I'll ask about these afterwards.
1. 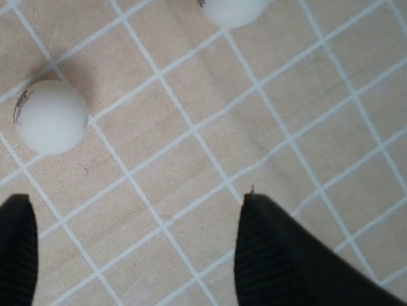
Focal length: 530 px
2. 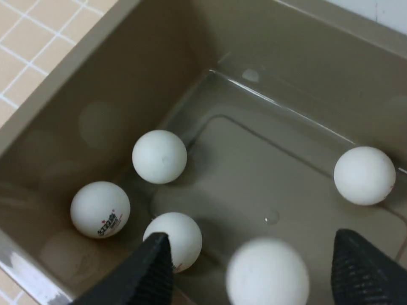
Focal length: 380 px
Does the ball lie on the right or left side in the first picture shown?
Left.

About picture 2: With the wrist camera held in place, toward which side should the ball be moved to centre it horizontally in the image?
Left.

